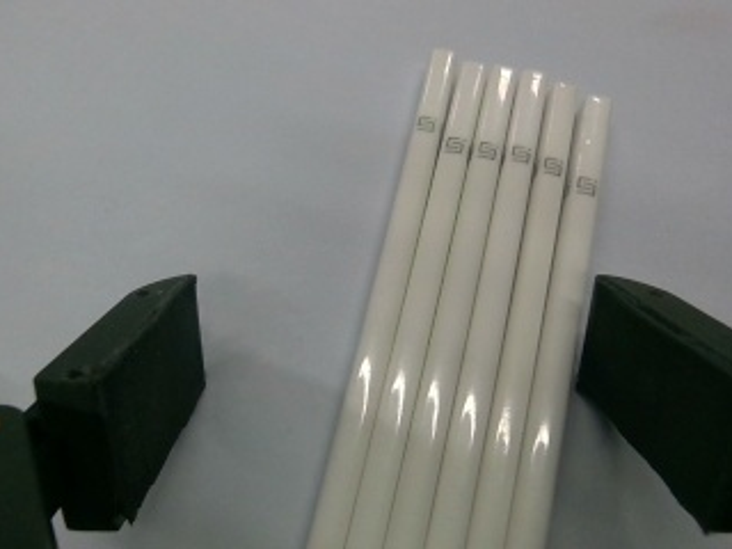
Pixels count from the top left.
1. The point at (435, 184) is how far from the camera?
11.8 cm
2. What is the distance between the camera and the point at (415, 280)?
10.6 cm
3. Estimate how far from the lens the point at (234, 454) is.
9.5 cm
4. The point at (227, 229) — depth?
11.8 cm
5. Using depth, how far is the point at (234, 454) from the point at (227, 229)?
5.1 cm
